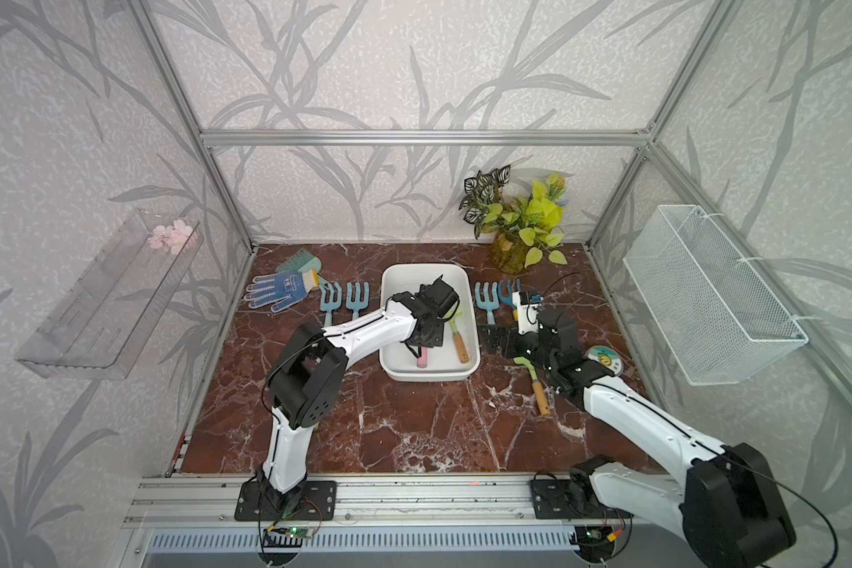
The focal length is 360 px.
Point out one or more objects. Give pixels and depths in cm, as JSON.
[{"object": "blue rake yellow handle", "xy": [501, 285], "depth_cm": 109.6}, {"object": "teal rake white handle", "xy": [330, 307], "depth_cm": 106.2}, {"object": "aluminium frame crossbar", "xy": [613, 138], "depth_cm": 95.8}, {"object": "aluminium front rail", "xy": [502, 499], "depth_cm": 76.7}, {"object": "green potted plant", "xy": [523, 232], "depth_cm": 94.5}, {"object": "pink artificial flowers", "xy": [177, 237], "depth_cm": 76.8}]
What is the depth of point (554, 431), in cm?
84.5
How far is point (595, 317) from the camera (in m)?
1.050
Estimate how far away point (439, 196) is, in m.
1.136
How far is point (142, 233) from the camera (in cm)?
78.7
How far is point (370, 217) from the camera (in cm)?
120.1
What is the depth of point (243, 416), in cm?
86.7
